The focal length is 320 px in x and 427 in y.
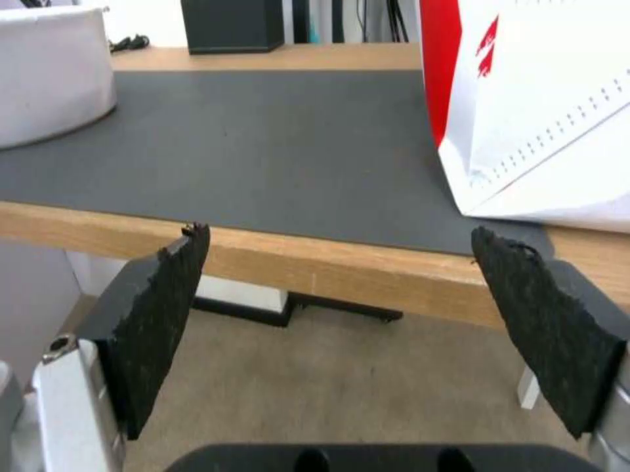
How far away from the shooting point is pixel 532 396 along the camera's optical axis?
0.95 metres

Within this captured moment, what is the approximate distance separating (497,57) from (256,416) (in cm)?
100.0

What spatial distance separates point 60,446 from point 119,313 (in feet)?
0.08

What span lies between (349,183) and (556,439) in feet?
3.32

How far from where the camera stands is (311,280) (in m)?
0.23

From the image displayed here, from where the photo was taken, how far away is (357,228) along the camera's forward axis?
22.9 centimetres

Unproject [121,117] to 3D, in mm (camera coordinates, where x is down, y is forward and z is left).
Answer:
(-123, 435, 266)

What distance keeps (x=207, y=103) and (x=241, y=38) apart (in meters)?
0.34

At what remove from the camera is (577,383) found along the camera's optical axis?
0.258ft

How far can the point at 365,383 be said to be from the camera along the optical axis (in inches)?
41.30

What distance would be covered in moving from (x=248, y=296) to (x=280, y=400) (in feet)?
1.13

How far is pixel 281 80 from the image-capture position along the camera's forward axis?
0.53 meters

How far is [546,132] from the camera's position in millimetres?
189

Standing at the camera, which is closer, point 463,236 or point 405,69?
point 463,236

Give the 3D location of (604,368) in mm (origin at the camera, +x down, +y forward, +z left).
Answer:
(22, 72, -65)

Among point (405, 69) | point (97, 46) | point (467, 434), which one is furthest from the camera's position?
point (467, 434)

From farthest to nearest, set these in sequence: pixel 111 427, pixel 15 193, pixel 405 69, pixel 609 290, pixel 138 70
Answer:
pixel 138 70, pixel 405 69, pixel 15 193, pixel 609 290, pixel 111 427

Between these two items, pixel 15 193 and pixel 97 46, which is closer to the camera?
pixel 15 193

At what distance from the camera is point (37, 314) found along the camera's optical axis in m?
1.18

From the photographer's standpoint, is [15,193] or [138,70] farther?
[138,70]

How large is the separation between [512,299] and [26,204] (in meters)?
0.38

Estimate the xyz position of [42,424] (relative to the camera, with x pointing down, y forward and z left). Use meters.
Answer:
(0.028, 0.063, 0.054)

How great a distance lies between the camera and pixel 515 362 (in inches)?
42.20
